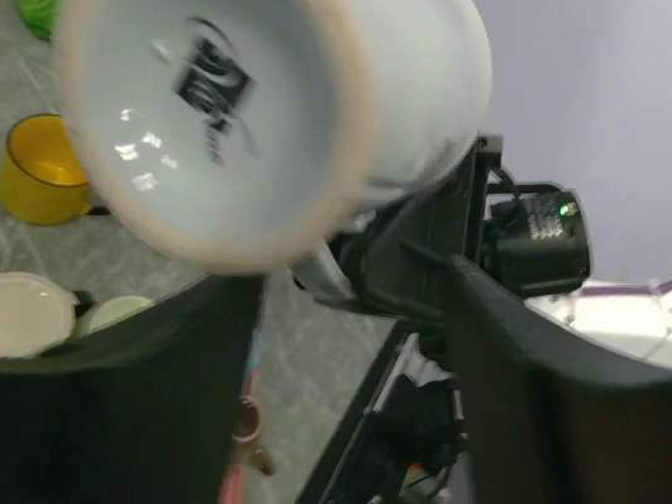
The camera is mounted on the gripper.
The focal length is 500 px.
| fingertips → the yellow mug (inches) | 17.6 |
